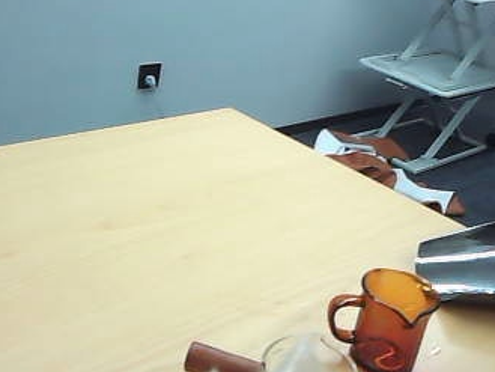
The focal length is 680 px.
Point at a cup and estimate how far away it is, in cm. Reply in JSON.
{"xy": [396, 301], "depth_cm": 49.6}
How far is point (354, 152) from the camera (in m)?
2.687
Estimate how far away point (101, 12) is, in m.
2.021
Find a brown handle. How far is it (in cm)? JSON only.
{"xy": [202, 359], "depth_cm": 42.1}
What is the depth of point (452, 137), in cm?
323.2
